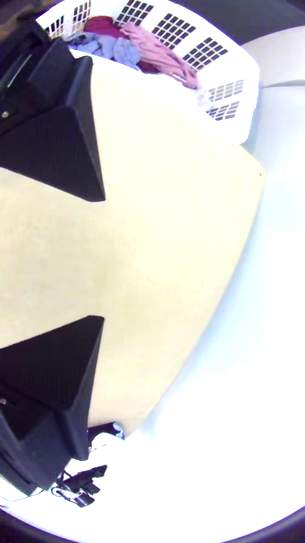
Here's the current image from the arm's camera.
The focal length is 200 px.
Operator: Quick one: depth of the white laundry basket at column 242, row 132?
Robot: ~0.339 m.
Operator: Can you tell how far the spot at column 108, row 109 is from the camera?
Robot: ~0.245 m.
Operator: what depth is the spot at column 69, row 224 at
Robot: ~0.290 m.
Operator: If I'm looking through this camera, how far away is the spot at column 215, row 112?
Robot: ~0.423 m.
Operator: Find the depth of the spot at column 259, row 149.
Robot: ~0.436 m.
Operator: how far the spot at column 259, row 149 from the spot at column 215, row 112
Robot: ~0.168 m.
